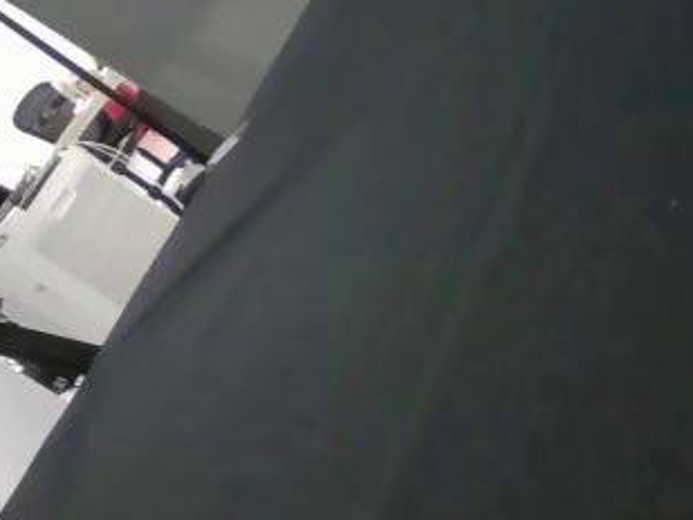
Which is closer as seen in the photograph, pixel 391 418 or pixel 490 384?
pixel 490 384

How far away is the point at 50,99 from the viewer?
7238 millimetres

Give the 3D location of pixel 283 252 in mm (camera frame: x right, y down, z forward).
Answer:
(-24, -3, 518)

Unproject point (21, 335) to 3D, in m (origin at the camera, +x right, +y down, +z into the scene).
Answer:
(-0.202, 0.047, 0.849)

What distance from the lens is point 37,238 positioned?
2.867 m

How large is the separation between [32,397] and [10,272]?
275mm

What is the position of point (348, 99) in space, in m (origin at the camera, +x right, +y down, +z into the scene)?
(0.001, -0.070, 0.596)

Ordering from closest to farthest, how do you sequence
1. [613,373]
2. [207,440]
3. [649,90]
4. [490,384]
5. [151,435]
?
[613,373] → [490,384] → [649,90] → [207,440] → [151,435]

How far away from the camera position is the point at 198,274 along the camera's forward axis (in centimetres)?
65.6

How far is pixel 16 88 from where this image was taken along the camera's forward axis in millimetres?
7220

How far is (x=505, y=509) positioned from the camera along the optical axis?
0.748 feet

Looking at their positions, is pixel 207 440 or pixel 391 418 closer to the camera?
pixel 391 418

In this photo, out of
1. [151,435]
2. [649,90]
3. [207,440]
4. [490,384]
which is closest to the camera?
[490,384]

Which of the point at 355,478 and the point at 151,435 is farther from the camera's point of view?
the point at 151,435

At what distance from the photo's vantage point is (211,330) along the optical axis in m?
0.543

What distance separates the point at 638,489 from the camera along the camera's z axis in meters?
0.197

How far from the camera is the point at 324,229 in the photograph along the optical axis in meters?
0.481

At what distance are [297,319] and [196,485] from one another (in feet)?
0.203

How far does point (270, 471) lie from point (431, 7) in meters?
0.265

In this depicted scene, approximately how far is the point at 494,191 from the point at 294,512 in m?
0.092

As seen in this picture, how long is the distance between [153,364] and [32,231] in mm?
2331

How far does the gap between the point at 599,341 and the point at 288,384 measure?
0.170 meters

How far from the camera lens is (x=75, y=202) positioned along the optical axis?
9.555 feet
